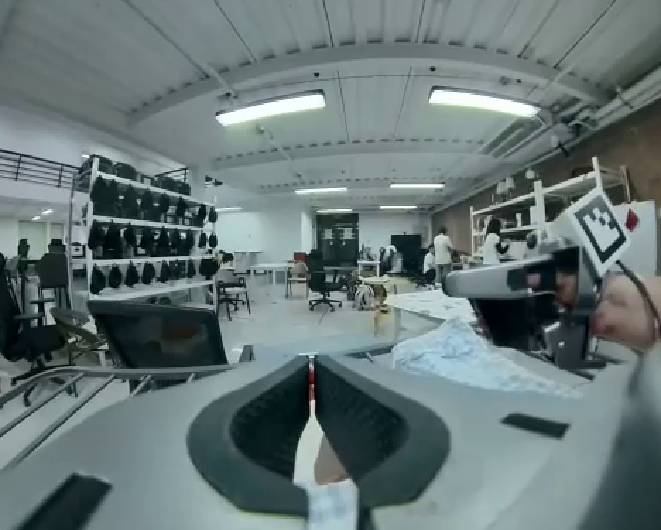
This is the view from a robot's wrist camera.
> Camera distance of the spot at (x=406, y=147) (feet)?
about 10.5 ft
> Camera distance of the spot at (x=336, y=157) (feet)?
about 12.0 ft
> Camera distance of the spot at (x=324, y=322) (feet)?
about 10.8 ft
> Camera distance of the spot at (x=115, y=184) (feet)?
about 4.6 ft
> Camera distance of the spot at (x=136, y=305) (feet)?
about 1.6 ft
